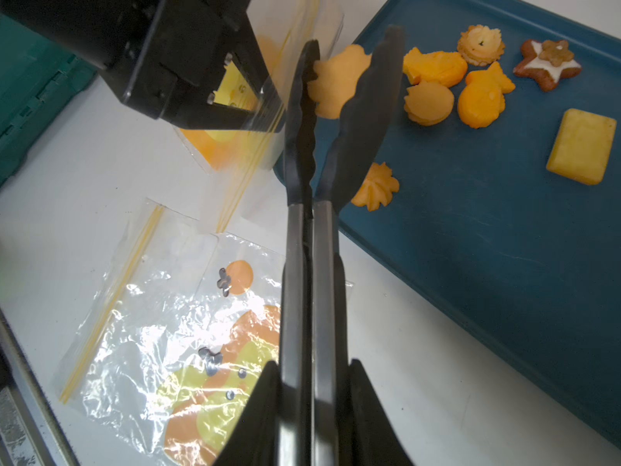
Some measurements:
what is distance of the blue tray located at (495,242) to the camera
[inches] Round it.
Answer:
approximately 8 in
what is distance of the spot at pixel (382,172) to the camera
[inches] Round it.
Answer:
approximately 9 in
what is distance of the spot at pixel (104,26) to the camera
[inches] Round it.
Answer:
approximately 4 in
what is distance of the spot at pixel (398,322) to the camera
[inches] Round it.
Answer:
approximately 8 in
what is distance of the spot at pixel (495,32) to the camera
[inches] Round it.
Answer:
approximately 10 in
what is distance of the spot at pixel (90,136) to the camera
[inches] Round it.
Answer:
approximately 12 in
